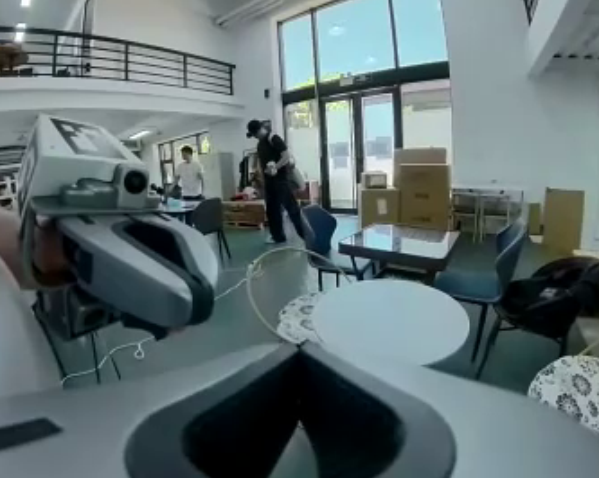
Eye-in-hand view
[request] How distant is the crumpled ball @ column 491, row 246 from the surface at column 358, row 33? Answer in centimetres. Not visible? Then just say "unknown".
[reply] unknown
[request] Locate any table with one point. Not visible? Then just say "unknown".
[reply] column 389, row 317
